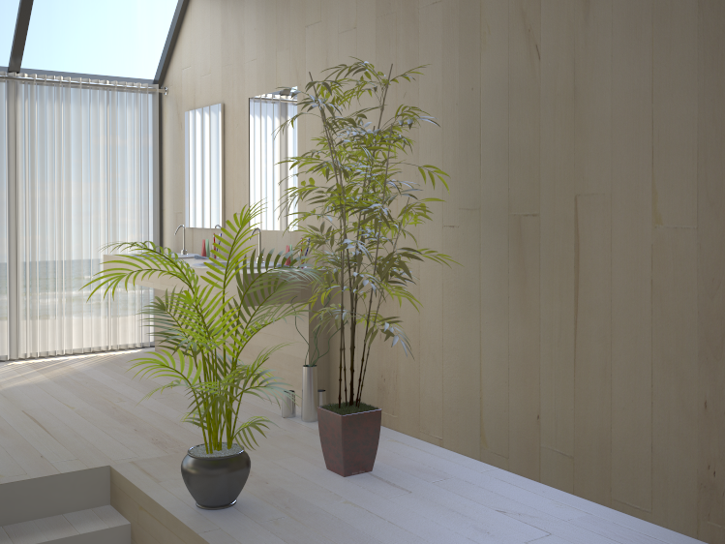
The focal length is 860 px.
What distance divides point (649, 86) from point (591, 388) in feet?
3.76

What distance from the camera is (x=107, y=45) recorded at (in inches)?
634

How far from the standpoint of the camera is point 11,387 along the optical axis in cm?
549

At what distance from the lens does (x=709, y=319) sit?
2.82 meters

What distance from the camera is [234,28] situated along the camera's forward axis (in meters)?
5.74

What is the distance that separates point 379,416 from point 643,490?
1.11m

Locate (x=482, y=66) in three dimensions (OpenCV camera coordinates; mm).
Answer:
(525, -899, 3688)

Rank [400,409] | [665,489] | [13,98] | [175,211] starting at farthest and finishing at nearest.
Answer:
[175,211], [13,98], [400,409], [665,489]

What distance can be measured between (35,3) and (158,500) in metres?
14.5

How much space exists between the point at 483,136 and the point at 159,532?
2.07 meters

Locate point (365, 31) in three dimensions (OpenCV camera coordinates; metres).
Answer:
(0.02, -1.26, 4.43)

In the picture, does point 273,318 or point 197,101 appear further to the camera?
point 197,101

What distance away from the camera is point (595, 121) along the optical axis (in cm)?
318

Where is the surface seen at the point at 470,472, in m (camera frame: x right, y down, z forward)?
(0.46, 0.85, 3.66)

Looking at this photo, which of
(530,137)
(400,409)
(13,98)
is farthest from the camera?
(13,98)

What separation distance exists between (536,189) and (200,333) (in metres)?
1.44

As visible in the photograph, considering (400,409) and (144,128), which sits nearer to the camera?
(400,409)

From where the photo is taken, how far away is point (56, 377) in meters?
5.82

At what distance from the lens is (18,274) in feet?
20.8

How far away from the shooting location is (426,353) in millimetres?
4118

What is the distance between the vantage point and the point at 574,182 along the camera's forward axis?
10.8 feet

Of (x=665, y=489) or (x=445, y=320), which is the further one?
(x=445, y=320)

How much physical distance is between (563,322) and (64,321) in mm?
4383
